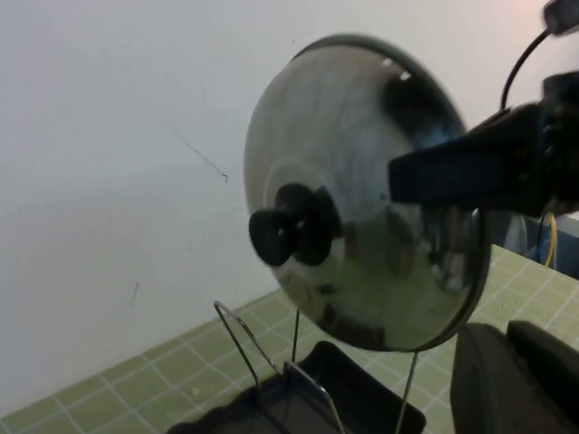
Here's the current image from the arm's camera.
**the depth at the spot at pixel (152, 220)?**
21.4 inches

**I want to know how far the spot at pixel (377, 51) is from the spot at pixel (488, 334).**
9.8 inches

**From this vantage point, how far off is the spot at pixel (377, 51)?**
12.6 inches

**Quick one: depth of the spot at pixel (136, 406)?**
22.2 inches

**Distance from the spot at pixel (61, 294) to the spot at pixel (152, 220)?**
4.2 inches

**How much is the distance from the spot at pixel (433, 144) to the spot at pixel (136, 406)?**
16.7 inches

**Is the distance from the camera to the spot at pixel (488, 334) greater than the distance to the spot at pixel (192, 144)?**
No

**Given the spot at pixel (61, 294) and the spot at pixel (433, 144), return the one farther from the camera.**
The spot at pixel (61, 294)

